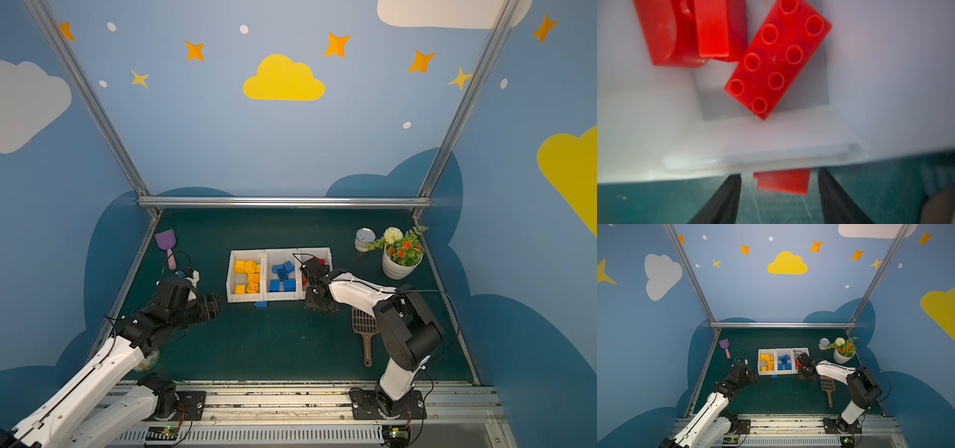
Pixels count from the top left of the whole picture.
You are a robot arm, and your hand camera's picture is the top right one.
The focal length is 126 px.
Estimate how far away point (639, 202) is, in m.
0.13
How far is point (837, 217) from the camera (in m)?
0.07
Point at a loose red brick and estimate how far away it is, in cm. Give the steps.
Pixel: (784, 181)
Opposite edges: (757, 184), (809, 181)
Size in the image = sqrt((809 - 757)^2 + (184 - 181)^2) = 52 px
Actual size ≈ 4.0 cm
Distance = focal length * actual size / size in the image = 126 * 4.0 / 52 = 9.7 cm
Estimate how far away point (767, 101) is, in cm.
7.5
